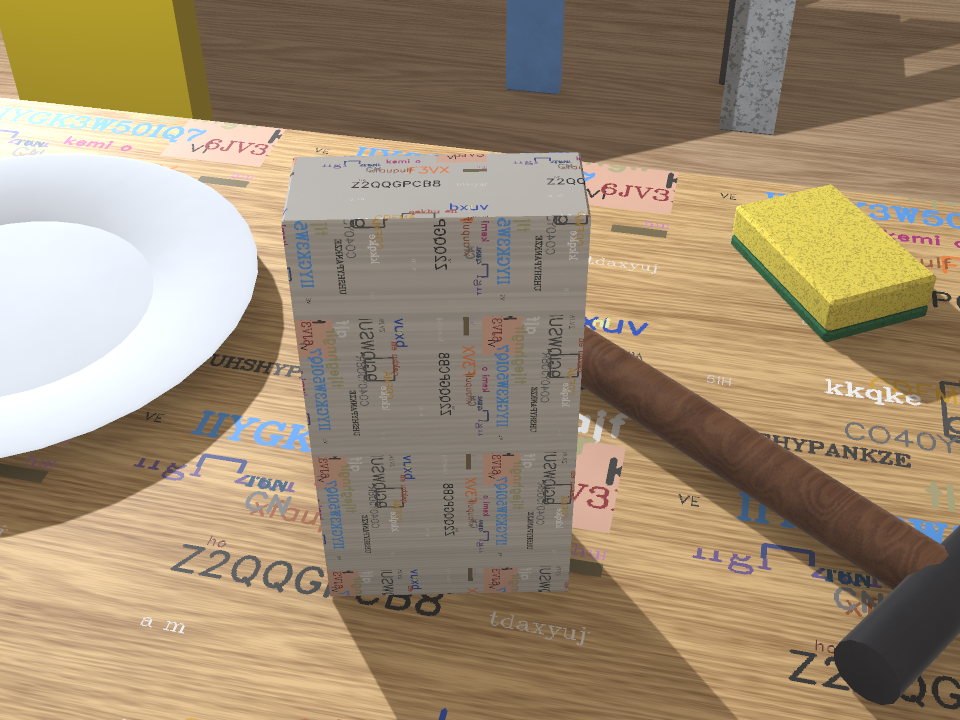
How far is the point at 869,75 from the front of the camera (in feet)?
8.97

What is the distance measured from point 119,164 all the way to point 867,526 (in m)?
0.46

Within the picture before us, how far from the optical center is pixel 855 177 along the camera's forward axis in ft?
7.90

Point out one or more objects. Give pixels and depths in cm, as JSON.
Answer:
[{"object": "sponge", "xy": [831, 262], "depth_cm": 60.1}]

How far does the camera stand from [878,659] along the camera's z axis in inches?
16.66

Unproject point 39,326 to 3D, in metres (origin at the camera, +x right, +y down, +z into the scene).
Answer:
(-0.215, -0.016, 0.599)

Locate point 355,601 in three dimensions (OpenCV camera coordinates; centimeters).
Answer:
(-4.8, 9.3, 47.3)

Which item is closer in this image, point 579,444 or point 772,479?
point 772,479

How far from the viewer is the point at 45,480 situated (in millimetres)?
525

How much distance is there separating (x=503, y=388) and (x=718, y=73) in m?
2.48

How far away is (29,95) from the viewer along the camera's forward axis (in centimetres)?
211.3

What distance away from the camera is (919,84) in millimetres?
2701

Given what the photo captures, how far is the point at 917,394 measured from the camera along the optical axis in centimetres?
56.3

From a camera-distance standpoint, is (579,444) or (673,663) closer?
(673,663)

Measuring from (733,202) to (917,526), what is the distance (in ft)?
0.81

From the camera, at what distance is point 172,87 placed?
2.04m

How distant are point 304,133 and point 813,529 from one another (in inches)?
16.27

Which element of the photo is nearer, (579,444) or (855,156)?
(579,444)
